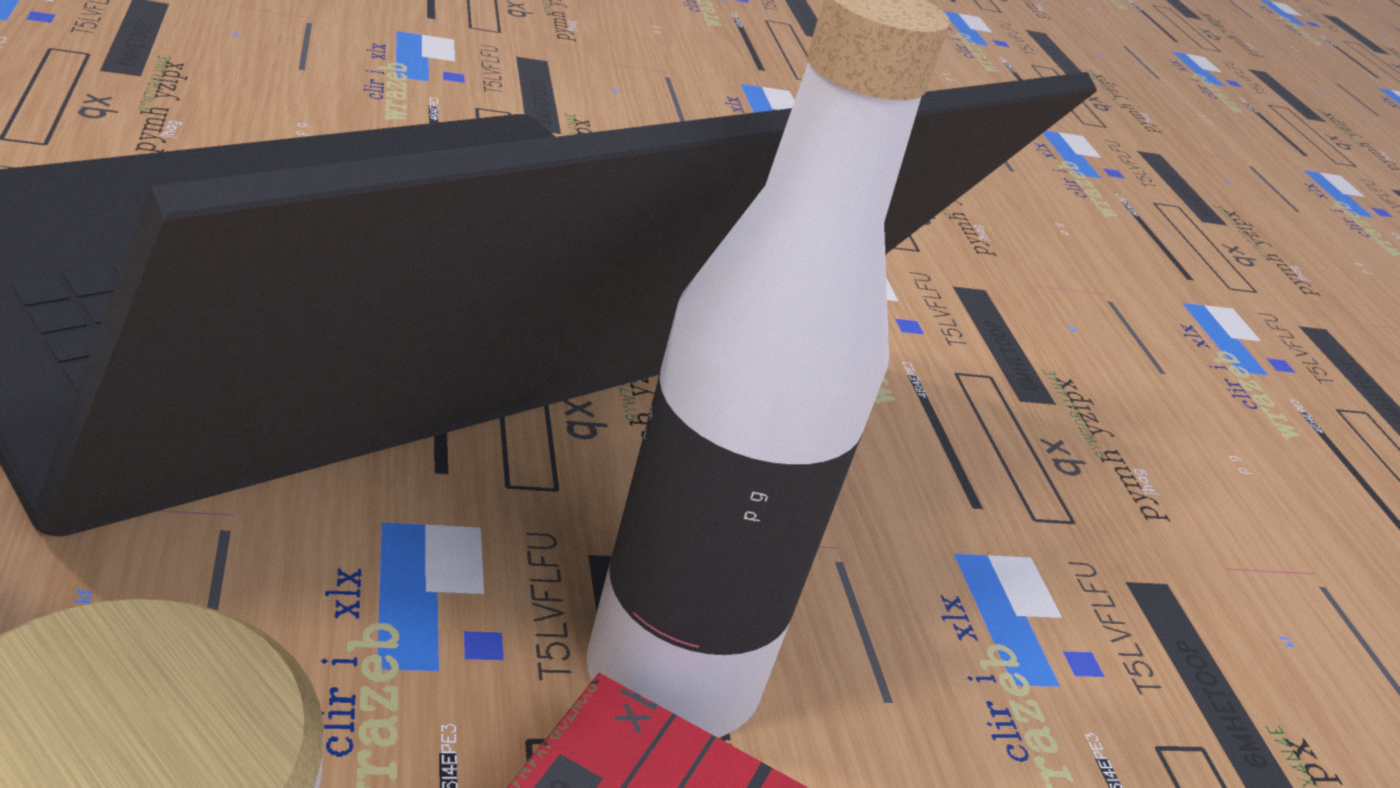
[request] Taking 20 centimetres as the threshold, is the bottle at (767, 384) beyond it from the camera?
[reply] yes
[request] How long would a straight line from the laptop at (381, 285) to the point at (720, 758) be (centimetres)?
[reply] 16.5
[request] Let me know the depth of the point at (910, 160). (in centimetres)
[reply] 44.3
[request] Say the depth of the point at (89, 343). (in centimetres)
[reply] 48.5
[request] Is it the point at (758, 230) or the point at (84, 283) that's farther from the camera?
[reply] point at (84, 283)
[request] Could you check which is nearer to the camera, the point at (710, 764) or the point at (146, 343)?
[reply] point at (146, 343)
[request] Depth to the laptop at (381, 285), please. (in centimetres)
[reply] 34.4
